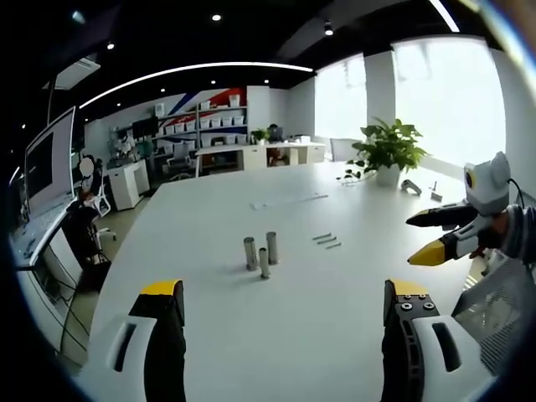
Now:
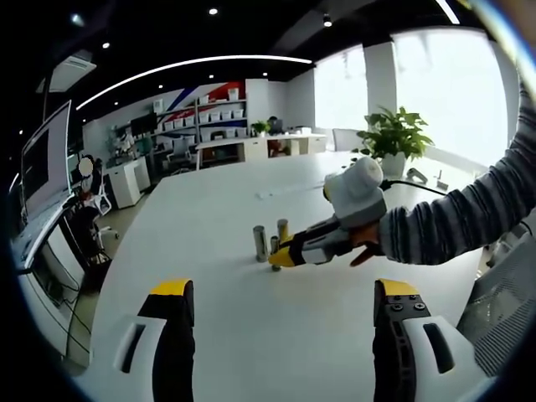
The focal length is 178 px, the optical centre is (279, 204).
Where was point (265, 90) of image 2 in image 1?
[266, 98]
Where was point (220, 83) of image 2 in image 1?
[222, 89]
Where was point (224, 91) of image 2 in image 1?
[226, 97]
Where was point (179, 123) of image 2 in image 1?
[180, 128]
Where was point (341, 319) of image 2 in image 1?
[322, 325]
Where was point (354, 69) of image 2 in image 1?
[355, 78]
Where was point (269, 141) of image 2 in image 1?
[268, 149]
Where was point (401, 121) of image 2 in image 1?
[397, 132]
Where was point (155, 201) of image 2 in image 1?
[154, 207]
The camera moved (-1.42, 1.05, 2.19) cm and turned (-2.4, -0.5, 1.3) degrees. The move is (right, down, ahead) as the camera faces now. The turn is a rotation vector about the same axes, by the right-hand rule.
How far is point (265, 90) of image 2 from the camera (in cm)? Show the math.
Same point in image 1: (266, 98)
Lens distortion: too large to triangulate
Depth by eye ≈ 479.3 cm
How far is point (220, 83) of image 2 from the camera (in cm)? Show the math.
Same point in image 1: (222, 89)
Lens distortion: too large to triangulate
Depth by eye ≈ 440.6 cm
